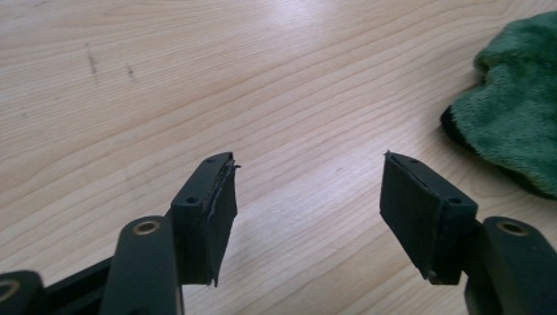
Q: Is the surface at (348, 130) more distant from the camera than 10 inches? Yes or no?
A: No.
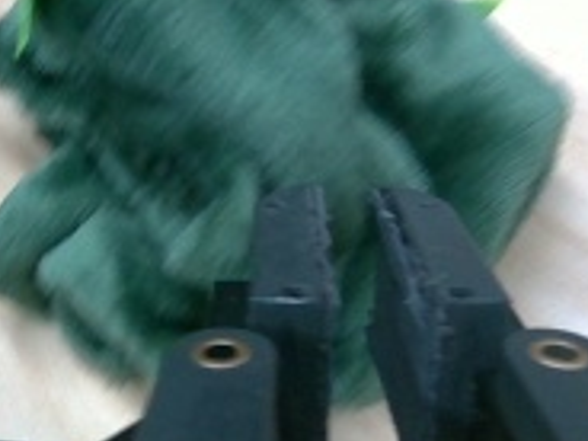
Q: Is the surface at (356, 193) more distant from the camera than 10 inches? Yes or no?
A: No.
